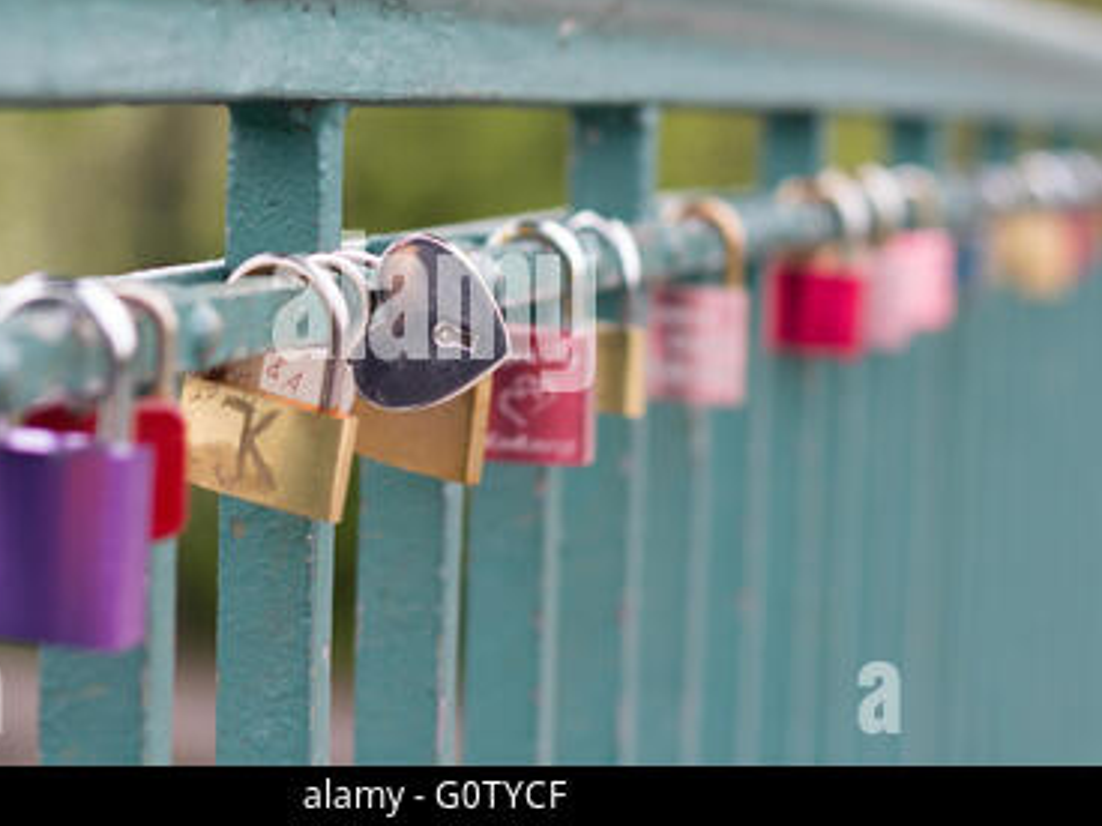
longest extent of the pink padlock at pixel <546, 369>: 2.2 inches
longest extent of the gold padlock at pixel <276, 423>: 2.0 inches
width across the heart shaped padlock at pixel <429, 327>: 1.4 inches
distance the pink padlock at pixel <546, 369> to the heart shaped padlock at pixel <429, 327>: 3.8 inches
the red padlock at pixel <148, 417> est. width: 1.2 inches
